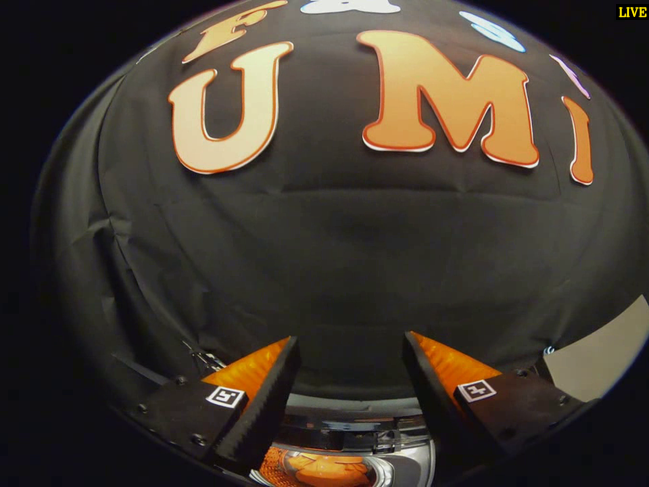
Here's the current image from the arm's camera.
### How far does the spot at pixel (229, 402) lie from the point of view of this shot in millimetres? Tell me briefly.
Roughly 60 mm.

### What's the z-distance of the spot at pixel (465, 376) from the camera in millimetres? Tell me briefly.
I'd say 73 mm.

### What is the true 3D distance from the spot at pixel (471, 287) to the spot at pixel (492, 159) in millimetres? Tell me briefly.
Around 312 mm.

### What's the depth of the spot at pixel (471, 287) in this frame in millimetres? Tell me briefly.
I'd say 399 mm.

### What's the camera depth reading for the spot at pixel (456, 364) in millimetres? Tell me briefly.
Depth: 85 mm.

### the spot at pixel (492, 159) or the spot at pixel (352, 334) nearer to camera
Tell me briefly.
The closer one is the spot at pixel (492, 159).

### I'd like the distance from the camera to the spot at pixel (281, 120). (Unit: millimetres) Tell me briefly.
About 322 mm from the camera.

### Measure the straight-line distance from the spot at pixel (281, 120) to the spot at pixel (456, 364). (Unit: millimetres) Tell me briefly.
Around 421 mm, point to point.

